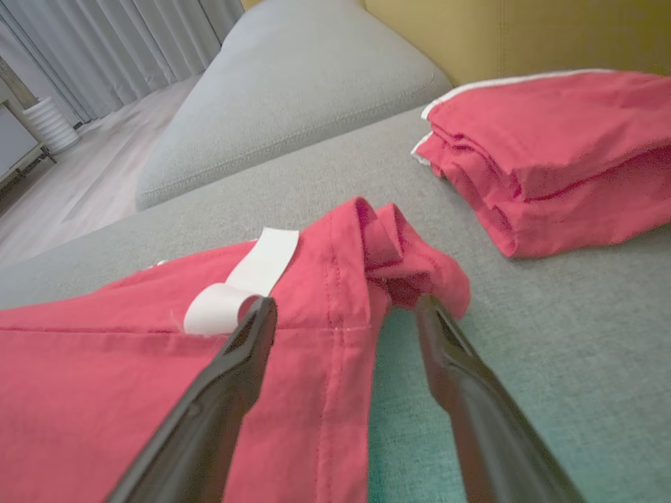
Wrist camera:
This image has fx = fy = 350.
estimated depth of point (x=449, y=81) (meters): 0.542
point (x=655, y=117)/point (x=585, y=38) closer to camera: point (x=655, y=117)
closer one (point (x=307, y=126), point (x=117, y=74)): point (x=307, y=126)
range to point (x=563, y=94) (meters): 0.227
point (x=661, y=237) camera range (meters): 0.161
